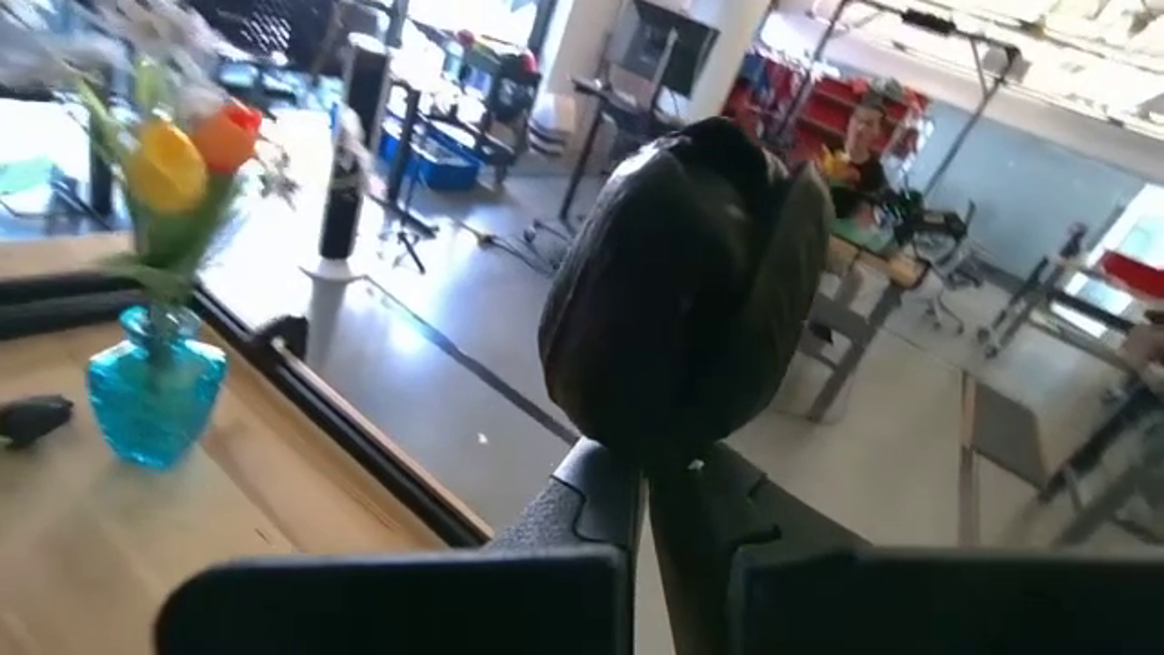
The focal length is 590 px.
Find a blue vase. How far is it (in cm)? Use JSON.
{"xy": [159, 373], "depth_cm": 43.7}
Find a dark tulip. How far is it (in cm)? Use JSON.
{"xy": [657, 397], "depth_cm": 8.6}
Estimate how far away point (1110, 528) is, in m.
2.855
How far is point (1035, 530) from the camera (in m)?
2.938
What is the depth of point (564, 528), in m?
0.063
